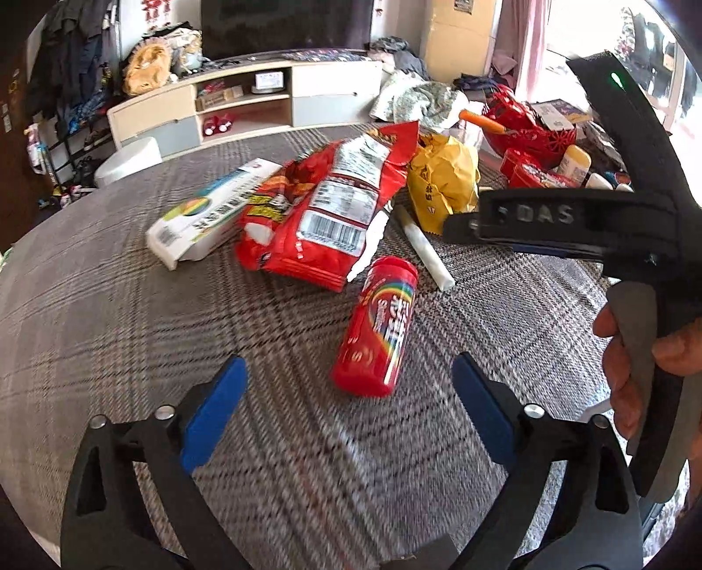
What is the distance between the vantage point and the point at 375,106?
127.4 centimetres

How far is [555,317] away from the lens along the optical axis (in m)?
0.190

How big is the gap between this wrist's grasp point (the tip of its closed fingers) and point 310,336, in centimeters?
4.7

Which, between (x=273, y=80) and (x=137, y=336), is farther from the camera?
(x=273, y=80)

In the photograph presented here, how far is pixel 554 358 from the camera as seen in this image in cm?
16.5

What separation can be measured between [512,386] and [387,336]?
0.100 metres

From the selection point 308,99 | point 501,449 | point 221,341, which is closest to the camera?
point 501,449

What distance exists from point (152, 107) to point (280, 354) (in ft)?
4.780

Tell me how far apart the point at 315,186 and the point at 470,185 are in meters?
0.141

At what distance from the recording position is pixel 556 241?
0.246 ft

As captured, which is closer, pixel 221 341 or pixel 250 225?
pixel 221 341

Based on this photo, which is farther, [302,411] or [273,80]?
[273,80]

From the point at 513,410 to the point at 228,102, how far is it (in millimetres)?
1553

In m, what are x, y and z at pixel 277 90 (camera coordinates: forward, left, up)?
(1.108, 0.388, 1.001)

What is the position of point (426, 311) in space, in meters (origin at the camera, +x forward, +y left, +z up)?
(0.189, -0.053, -0.021)

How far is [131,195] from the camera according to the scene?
27.5cm

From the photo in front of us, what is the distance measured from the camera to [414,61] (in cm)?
127.1

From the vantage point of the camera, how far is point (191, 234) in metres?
0.192

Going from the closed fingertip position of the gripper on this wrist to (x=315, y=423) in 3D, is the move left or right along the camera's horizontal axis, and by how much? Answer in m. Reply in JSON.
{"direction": "left", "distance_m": 0.020}

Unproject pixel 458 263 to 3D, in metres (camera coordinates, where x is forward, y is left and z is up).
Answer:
(0.224, -0.094, 0.017)

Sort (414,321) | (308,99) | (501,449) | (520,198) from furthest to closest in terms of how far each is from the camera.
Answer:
1. (308,99)
2. (414,321)
3. (520,198)
4. (501,449)

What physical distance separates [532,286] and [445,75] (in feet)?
5.831

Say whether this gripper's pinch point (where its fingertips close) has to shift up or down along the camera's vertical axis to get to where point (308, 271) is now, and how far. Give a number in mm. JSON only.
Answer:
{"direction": "up", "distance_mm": 42}

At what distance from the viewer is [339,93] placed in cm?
117.9

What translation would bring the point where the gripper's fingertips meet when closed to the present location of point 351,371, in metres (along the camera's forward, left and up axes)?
(0.003, 0.000, -0.011)

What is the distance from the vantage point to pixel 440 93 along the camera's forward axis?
4.112 feet

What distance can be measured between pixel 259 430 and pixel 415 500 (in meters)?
0.095
